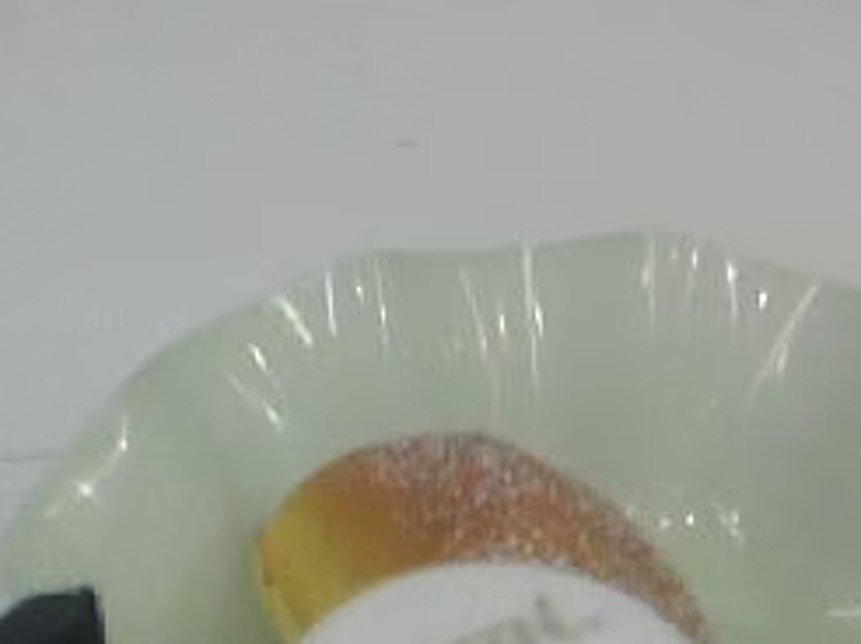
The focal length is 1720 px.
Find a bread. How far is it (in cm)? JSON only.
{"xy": [456, 530], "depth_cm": 28.9}
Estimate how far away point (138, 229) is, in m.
0.495
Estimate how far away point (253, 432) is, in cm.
34.9
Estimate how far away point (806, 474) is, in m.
0.378
